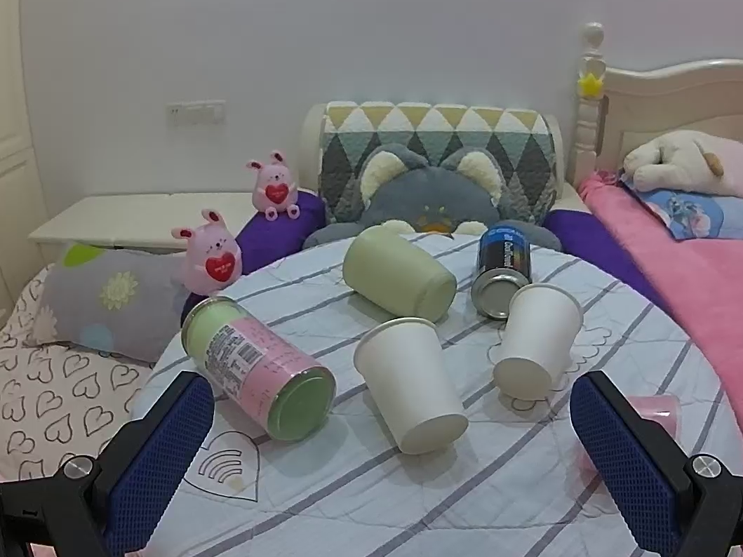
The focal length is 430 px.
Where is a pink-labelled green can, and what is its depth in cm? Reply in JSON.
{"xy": [258, 371], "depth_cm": 28.7}
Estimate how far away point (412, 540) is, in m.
0.23
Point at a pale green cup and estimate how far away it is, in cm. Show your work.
Location: (398, 280)
Opposite edges: (349, 247), (450, 306)
Apparent size = sqrt((450 - 349)^2 + (306 - 247)^2) = 117 px
Physical size: about 12.0 cm
Distance = focal length * physical size / apparent size = 430 * 12.0 / 117 = 44.1 cm
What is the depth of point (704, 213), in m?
0.96
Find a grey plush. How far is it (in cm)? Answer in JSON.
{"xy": [426, 203], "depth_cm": 103.8}
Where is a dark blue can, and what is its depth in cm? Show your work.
Location: (501, 266)
Opposite edges: (476, 268), (531, 278)
Apparent size = sqrt((531 - 476)^2 + (278 - 268)^2) = 56 px
Physical size: about 5.8 cm
Distance = focal length * physical size / apparent size = 430 * 5.8 / 56 = 44.5 cm
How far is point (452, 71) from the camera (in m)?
1.22
